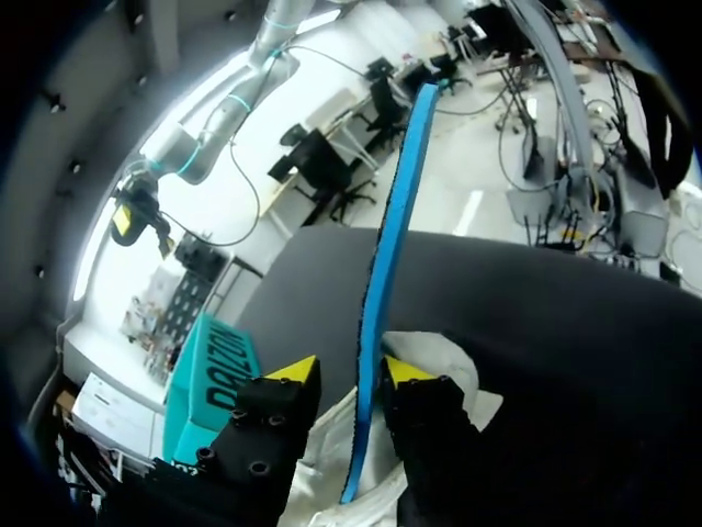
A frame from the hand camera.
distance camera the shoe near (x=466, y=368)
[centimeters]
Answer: The camera is separated from the shoe near (x=466, y=368) by 13.1 cm.
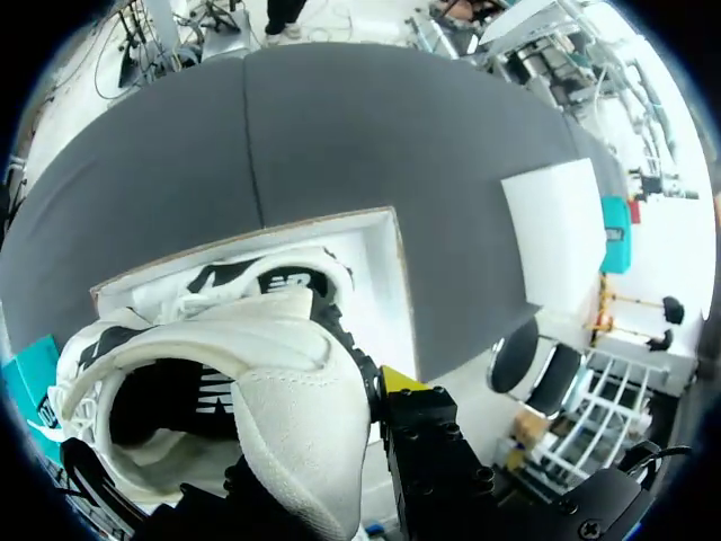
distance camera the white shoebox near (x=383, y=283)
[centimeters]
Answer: The camera is separated from the white shoebox near (x=383, y=283) by 29.0 cm.
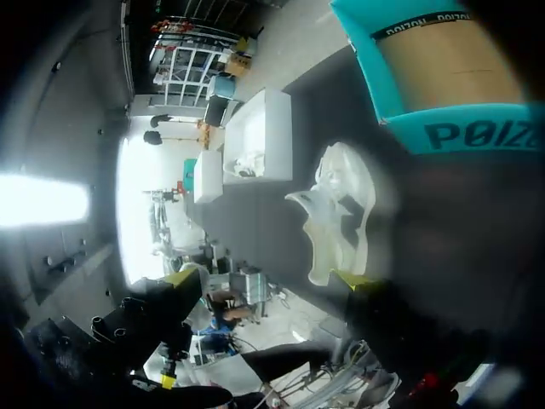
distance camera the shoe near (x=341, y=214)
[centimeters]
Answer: The camera is separated from the shoe near (x=341, y=214) by 29.3 cm.
